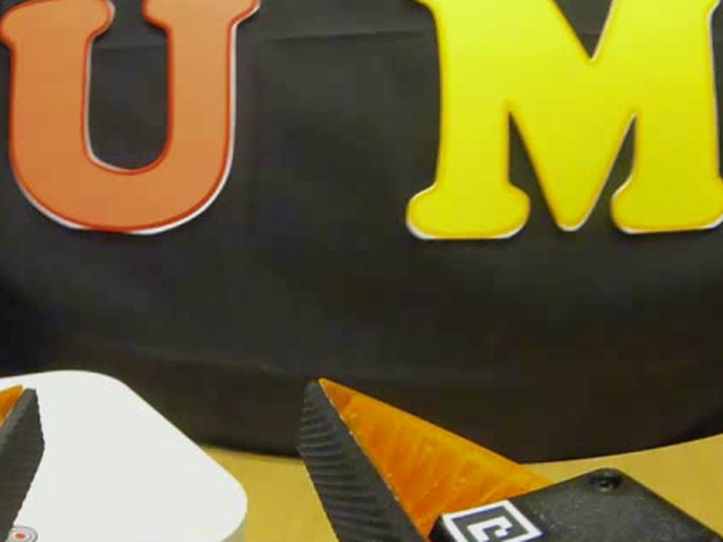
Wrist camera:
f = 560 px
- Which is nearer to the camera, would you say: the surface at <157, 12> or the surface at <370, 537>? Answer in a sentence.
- The surface at <370, 537> is nearer.
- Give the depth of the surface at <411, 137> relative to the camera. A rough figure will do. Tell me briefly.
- About 480 mm.
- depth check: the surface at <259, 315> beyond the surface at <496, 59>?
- Yes.
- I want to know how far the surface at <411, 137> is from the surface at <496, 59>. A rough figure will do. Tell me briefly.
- Close to 112 mm.
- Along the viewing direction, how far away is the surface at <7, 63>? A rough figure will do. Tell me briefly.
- Depth: 485 mm.
